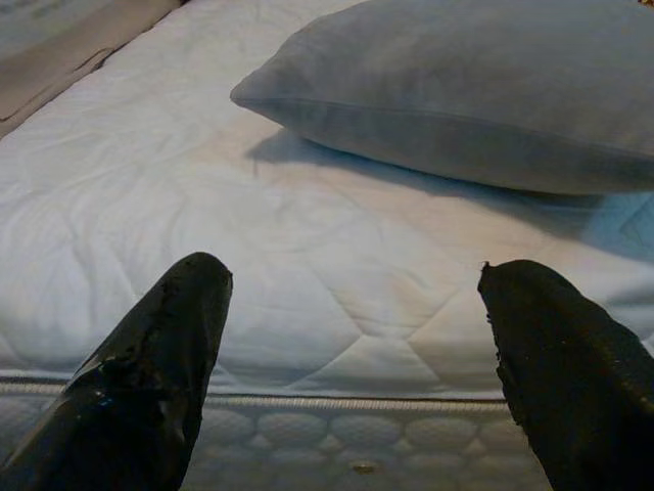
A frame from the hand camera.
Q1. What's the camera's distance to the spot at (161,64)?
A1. ~766 millimeters

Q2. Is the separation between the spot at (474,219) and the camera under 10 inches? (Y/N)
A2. N

